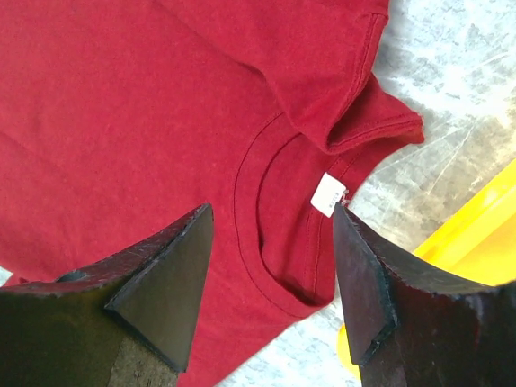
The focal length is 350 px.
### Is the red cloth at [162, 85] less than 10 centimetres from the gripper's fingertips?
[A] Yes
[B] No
[B]

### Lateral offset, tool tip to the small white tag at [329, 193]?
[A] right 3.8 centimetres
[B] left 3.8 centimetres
[A]

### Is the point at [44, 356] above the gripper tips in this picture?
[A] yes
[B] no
[B]

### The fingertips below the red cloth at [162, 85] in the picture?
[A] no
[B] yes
[B]

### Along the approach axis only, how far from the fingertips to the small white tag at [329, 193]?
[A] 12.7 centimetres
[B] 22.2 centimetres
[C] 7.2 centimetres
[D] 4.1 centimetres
[C]

